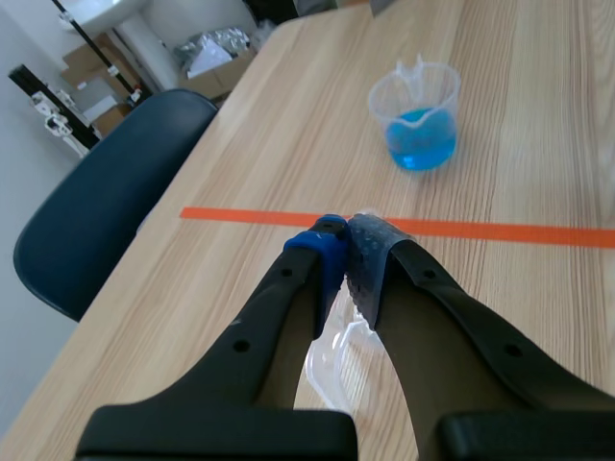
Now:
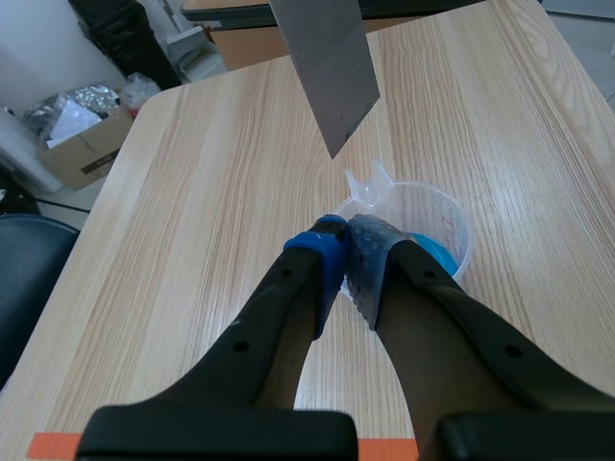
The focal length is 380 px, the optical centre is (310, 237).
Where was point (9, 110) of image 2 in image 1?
[162, 43]
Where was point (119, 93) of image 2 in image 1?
[250, 37]
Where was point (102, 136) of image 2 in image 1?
[229, 73]
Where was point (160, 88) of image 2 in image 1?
hidden
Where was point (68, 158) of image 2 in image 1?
[201, 89]
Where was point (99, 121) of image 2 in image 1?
[230, 60]
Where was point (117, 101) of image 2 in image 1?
[247, 44]
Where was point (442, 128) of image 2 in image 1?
[489, 56]
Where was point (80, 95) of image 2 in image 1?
[218, 35]
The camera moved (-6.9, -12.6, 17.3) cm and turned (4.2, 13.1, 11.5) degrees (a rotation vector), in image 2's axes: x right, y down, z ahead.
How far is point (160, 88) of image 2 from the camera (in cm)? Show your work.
Match in image 1: hidden, so can't triangulate
Estimated depth ≈ 227.9 cm
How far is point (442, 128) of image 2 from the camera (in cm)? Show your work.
Match in image 1: (489, 56)
Lens distortion: small
With the camera's turn undone = (489, 56) rotated by (-4.2, -13.1, -11.5) degrees = (356, 79)
Disparity in x = 356 − 442 = -86 px
Pixels from centre = 356 − 310 = 46 px
Depth = (focal length × move right − pixels from centre × move ahead) ÷ disparity = (380 × (-6.9) − 46 × 17.3) ÷ (-86) = (-2622 − 795.8) ÷ (-86) = -3417.8 ÷ (-86) = 39.7 cm
